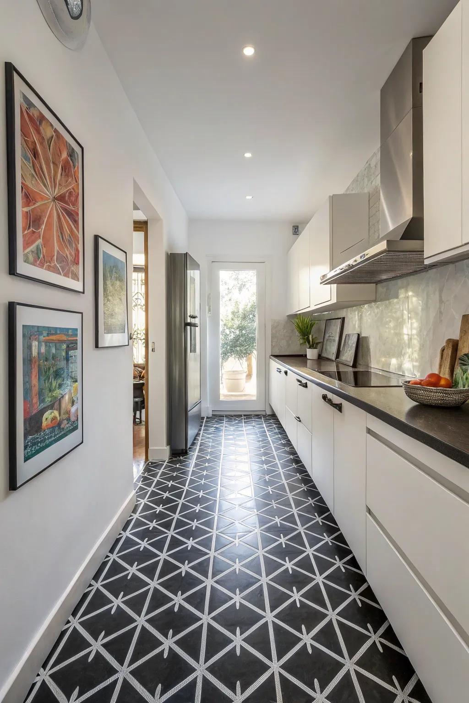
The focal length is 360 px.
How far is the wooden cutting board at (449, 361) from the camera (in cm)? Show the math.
Edges: (451, 338), (445, 377)
True size ~ 19.1 cm
Size in the image = sqrt((451 - 445)**2 + (377 - 338)**2) = 39 px
Depth = focal length * true size / size in the image = 360 * 19.1 / 39 = 176.3 cm
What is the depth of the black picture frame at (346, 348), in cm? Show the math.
Edges: (353, 333), (345, 365)
True size ~ 30.8 cm
Size in the image = sqrt((353 - 345)**2 + (365 - 333)**2) = 33 px
Depth = focal length * true size / size in the image = 360 * 30.8 / 33 = 336.0 cm
